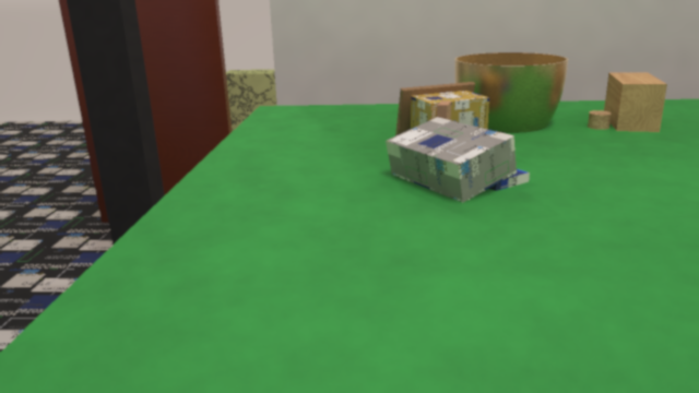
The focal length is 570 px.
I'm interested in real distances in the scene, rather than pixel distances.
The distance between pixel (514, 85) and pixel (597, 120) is 0.15 m.
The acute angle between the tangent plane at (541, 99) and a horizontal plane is 80 deg.
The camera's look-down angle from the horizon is 20 deg.
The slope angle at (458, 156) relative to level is 12 deg.
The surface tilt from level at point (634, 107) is 90 deg.
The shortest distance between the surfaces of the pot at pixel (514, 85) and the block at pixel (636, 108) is 0.07 m.
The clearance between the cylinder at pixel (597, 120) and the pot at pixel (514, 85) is 0.05 m.
